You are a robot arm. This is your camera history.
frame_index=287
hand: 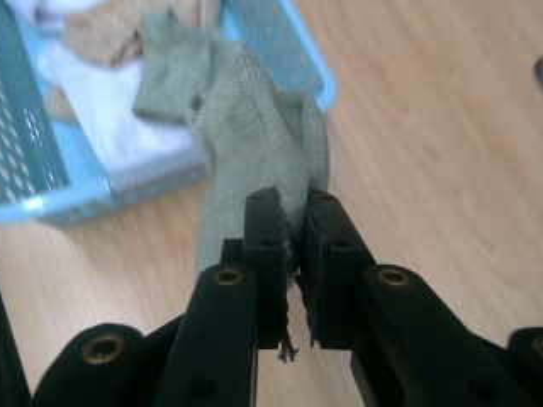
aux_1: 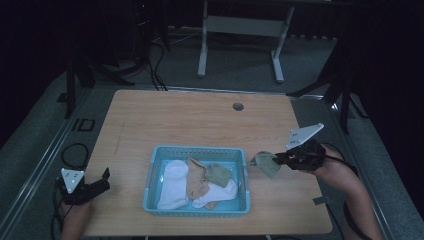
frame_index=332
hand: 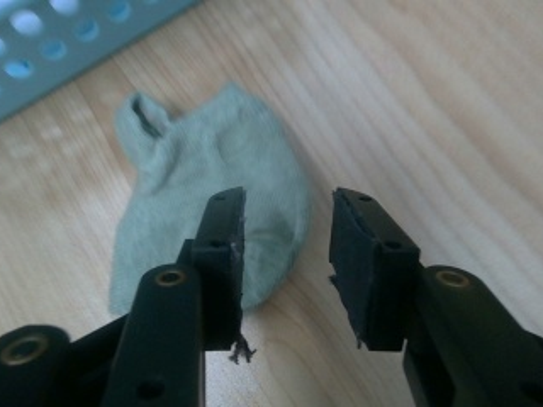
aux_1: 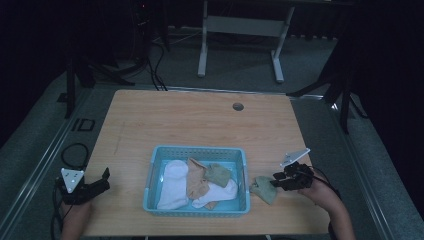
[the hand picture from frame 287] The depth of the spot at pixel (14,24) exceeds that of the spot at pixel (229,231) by seventeen centimetres.
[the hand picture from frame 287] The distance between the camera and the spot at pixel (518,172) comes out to thirty-four centimetres.
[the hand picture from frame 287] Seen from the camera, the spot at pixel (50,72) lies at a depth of twenty-seven centimetres.
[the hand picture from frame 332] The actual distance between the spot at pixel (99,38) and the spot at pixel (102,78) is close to two centimetres.
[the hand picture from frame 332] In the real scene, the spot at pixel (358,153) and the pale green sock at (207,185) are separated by six centimetres, point to point.
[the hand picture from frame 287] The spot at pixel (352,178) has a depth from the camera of thirty-one centimetres.
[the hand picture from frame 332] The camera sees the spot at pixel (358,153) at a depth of fifteen centimetres.
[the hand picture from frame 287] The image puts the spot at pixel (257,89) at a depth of twelve centimetres.
